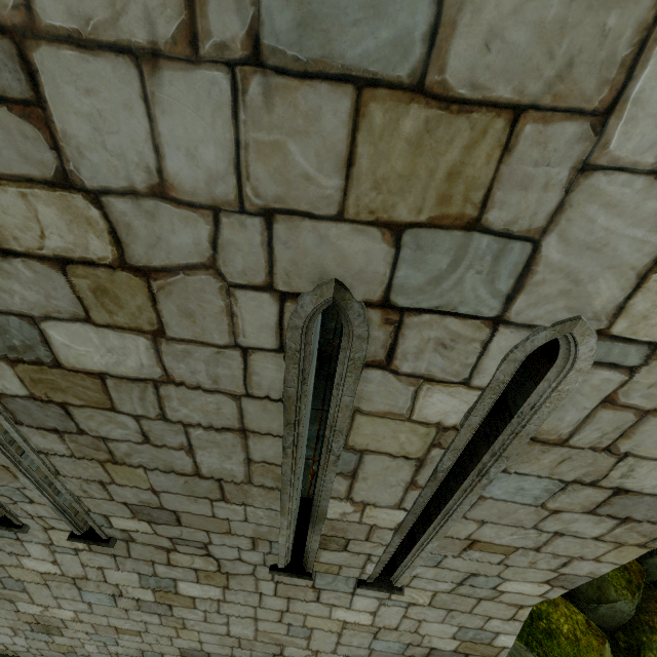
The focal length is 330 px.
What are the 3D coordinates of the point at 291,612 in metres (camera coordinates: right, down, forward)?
(-0.46, 3.52, 4.07)

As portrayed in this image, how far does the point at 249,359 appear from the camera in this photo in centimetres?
162

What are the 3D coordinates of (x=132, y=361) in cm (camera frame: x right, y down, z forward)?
(-102, 17, 172)

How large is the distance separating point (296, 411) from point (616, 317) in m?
1.49

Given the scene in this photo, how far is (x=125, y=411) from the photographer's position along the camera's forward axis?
2014mm

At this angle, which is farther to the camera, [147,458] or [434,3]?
[147,458]

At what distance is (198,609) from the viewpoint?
4.28m

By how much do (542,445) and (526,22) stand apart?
1827 mm

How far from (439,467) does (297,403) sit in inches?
38.4

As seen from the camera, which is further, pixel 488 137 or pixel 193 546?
pixel 193 546

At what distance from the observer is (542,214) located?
106 cm

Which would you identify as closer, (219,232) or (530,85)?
(530,85)

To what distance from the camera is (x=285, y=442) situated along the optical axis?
6.61 ft

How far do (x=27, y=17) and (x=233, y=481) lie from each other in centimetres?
254

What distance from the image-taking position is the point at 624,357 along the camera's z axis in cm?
137

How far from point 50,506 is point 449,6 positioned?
4.50 metres

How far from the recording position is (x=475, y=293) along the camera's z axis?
1261 mm

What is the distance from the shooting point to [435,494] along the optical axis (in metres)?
2.62

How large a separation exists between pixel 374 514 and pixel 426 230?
228cm

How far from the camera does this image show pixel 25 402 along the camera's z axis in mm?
2078

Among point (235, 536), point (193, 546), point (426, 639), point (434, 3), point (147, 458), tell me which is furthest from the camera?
point (426, 639)

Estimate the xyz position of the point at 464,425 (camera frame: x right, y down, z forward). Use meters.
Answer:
(0.72, 0.51, 1.73)

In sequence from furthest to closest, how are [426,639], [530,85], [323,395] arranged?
1. [323,395]
2. [426,639]
3. [530,85]
